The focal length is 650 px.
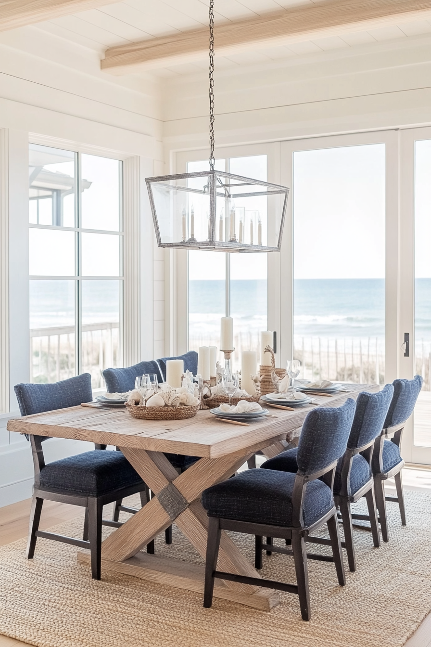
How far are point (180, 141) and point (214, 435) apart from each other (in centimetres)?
347

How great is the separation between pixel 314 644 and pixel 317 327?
2.94 meters

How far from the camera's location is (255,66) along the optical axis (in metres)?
4.96

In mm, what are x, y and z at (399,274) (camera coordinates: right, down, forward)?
(1311, -349, 4668)

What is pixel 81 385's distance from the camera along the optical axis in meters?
3.53

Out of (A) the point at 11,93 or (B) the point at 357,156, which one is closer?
(A) the point at 11,93

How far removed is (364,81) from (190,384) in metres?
2.78

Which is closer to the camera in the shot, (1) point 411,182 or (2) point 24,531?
(2) point 24,531

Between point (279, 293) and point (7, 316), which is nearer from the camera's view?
point (7, 316)

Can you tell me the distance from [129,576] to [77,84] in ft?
10.8

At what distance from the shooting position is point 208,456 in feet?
7.64

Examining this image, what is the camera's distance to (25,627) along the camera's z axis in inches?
96.3

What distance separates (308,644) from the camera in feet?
7.61

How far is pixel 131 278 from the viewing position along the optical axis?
5180 mm

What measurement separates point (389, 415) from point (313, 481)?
787 millimetres

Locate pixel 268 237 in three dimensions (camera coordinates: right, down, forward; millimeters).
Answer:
(299, -483, 3680)

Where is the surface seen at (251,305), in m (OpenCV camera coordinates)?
(0.29, -0.14, 5.21)

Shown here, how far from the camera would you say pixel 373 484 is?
3227mm

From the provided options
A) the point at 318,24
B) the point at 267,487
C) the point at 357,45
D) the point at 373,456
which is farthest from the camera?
the point at 357,45

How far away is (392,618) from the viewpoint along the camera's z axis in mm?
2516

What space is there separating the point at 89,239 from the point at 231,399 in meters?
2.22

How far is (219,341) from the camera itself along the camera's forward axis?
18.2 feet

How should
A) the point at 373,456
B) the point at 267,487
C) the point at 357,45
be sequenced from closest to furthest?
the point at 267,487, the point at 373,456, the point at 357,45
